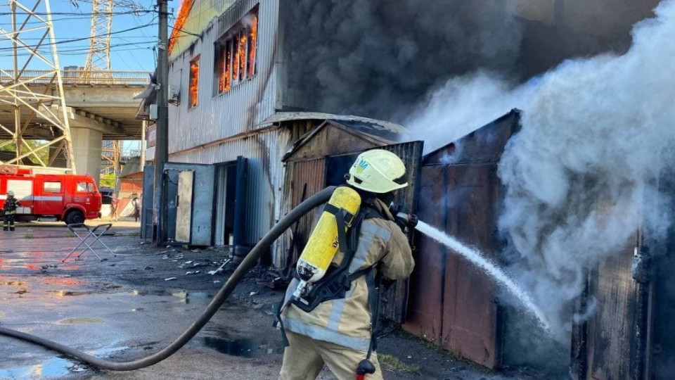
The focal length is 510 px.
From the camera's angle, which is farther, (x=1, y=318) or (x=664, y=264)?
(x=1, y=318)

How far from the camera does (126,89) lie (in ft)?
110

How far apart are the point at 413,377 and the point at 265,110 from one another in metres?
7.48

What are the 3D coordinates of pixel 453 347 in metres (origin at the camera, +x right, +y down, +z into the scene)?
(1.08, 1.46, 4.77)

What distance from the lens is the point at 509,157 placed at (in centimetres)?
422

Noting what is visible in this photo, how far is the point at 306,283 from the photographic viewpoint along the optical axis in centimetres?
258

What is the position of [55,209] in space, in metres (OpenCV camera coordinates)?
(-11.85, 0.81, 21.52)

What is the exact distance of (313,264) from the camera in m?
2.56

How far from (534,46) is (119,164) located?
2267 inches

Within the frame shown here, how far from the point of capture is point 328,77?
10.5 meters

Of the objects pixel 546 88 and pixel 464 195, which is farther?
pixel 464 195

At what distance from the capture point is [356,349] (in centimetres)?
255

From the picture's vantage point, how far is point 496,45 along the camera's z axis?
11.6 metres

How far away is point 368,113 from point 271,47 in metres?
2.46

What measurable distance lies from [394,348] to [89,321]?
143 inches

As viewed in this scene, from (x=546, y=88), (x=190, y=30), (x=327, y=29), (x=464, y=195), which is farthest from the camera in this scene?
(x=190, y=30)

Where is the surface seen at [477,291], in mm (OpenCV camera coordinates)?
(1223, 890, 4492)

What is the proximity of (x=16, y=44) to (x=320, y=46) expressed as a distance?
24.5 meters

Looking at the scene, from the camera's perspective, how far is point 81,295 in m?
7.63

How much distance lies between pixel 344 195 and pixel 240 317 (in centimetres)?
446

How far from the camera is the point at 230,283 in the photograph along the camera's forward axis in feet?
12.0

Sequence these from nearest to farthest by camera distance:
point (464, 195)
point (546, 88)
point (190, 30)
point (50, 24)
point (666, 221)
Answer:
point (666, 221) < point (546, 88) < point (464, 195) < point (190, 30) < point (50, 24)

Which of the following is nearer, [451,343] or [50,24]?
[451,343]
